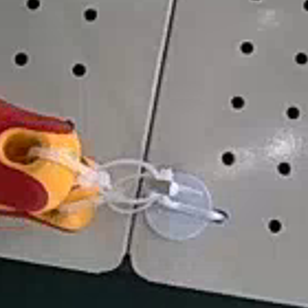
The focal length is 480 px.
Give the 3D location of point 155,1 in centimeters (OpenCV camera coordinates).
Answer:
(0.1, -7.9, 24.4)

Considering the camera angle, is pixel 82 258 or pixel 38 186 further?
pixel 82 258

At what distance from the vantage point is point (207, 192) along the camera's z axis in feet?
0.782

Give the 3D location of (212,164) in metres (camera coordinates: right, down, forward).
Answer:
(0.030, 0.005, 0.241)

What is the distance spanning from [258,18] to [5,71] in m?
0.132

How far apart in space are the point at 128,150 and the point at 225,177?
0.165 ft

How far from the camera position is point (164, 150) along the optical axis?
0.789 feet

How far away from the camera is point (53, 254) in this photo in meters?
0.238

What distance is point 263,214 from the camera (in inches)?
9.43

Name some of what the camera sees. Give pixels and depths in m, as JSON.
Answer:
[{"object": "hook", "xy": [181, 205], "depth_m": 0.237}]

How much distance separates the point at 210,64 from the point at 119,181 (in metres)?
0.075

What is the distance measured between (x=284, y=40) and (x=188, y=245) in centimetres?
11.7

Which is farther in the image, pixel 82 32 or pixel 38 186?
pixel 82 32

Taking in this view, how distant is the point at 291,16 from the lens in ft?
0.804

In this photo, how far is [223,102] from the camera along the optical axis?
0.242m

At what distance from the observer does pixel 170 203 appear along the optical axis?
0.776ft

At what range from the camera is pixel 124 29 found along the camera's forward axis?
242 millimetres
